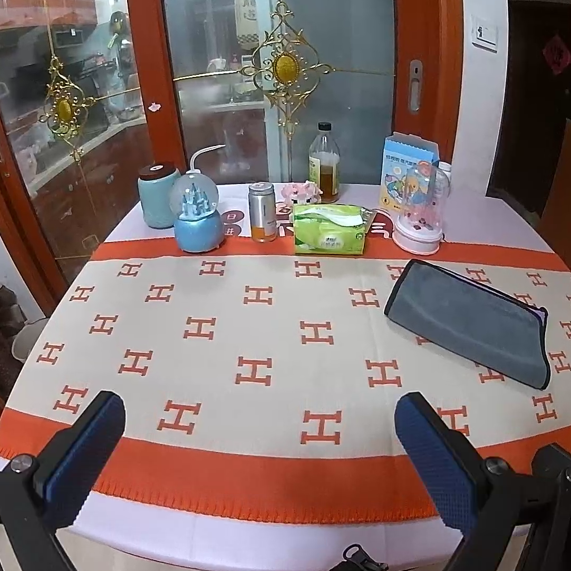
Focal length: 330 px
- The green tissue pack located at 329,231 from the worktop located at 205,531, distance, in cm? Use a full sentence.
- A straight line from the green tissue pack located at 329,231 to the worktop located at 205,531 would be 50.7 centimetres long.
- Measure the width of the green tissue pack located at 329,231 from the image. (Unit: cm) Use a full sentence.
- Width-wise, the green tissue pack located at 329,231 comes in at 14.1 centimetres.
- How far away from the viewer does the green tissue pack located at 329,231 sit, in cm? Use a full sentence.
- The camera sees the green tissue pack located at 329,231 at a depth of 56.9 centimetres.
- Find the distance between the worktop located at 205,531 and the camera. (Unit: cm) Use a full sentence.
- Relative to the camera, the worktop located at 205,531 sits at a depth of 27.7 centimetres.
